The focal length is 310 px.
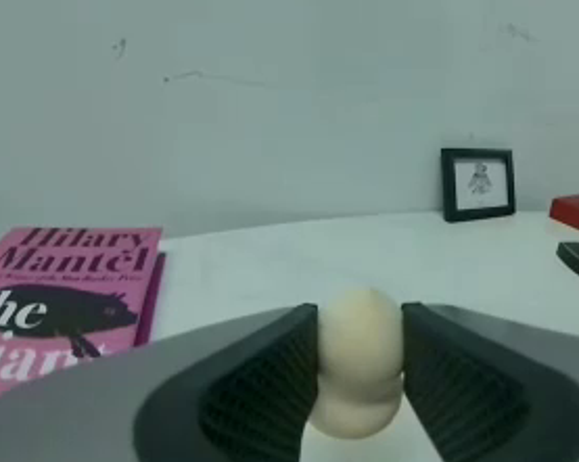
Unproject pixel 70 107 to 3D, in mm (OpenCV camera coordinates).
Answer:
(-269, -132, 332)

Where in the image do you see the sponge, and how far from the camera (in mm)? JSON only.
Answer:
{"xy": [360, 360], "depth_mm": 112}

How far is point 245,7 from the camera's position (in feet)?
1.02

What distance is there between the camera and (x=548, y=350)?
0.06 m

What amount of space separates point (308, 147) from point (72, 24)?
0.33m

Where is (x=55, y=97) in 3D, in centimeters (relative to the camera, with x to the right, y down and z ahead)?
(-28.8, -14.2, 32.3)

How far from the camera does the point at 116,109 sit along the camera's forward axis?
34.2cm

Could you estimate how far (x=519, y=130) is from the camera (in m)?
0.44

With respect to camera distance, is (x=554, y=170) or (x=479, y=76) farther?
(x=554, y=170)

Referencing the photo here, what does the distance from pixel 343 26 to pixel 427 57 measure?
0.13 meters

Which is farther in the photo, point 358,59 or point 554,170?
point 554,170

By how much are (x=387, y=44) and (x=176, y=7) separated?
272 mm

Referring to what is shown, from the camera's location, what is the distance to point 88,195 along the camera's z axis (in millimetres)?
380

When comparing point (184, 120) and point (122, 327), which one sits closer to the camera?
point (122, 327)

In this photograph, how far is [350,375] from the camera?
0.372ft

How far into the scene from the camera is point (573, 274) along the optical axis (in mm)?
292

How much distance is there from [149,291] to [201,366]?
0.23 meters

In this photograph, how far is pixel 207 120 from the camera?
1.195ft
